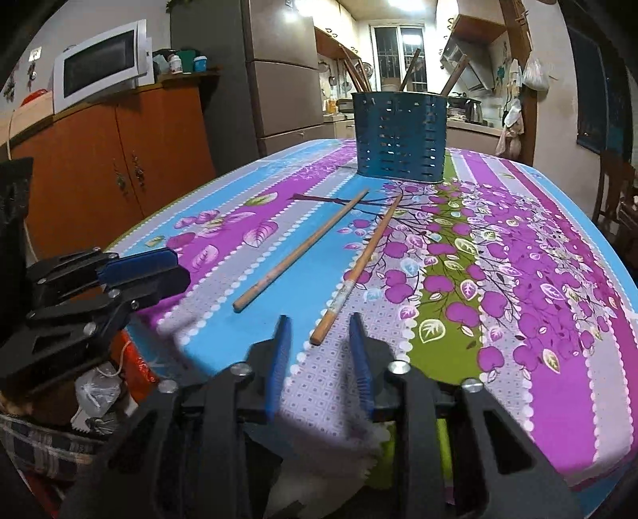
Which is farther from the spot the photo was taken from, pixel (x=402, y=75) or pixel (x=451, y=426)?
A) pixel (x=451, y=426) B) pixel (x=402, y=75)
B
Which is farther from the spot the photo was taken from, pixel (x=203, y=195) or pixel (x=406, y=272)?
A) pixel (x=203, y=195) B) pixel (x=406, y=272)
A
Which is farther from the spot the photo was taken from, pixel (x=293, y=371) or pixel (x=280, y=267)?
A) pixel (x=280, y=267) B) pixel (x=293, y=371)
A
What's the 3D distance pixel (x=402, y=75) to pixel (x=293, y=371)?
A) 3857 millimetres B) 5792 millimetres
A
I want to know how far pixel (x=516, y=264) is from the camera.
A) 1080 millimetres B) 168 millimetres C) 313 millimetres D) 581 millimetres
B
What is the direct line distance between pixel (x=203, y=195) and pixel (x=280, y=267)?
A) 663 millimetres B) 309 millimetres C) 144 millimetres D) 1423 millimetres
B
